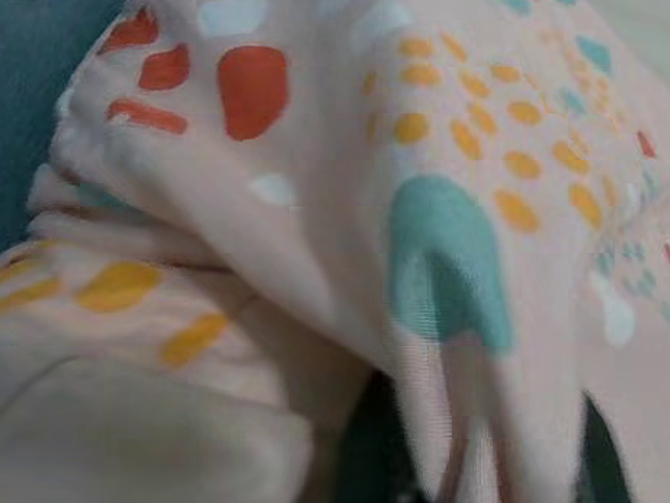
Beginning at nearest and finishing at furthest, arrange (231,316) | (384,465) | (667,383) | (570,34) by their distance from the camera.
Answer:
(384,465) < (231,316) < (667,383) < (570,34)

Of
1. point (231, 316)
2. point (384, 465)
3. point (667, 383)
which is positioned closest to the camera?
point (384, 465)

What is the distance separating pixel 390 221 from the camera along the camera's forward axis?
7.3 centimetres

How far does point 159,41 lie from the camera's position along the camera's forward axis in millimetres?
151

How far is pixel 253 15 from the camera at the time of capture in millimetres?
138

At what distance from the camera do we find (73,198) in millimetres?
125

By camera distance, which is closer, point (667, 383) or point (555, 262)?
point (555, 262)

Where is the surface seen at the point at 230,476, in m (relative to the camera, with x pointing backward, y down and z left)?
(-0.079, 0.029, 0.013)

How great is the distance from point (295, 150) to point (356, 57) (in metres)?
0.021

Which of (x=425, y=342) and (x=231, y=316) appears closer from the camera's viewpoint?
(x=425, y=342)

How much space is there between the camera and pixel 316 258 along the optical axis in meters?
0.090

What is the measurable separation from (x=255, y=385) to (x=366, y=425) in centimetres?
2.5

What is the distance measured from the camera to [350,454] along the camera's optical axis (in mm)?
69

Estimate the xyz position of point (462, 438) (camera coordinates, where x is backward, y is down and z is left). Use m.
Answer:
(-0.065, 0.021, -0.014)

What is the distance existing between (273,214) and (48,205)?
0.204 ft

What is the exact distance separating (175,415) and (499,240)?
4.9 cm

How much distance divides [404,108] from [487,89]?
1.11 inches

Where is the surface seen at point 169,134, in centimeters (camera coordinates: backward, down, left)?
(-11.5, -2.2, 3.1)

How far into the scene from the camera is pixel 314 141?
0.339 feet

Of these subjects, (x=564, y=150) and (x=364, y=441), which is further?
(x=564, y=150)

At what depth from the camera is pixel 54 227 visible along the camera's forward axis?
4.73 inches

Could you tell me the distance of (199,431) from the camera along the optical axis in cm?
8.1
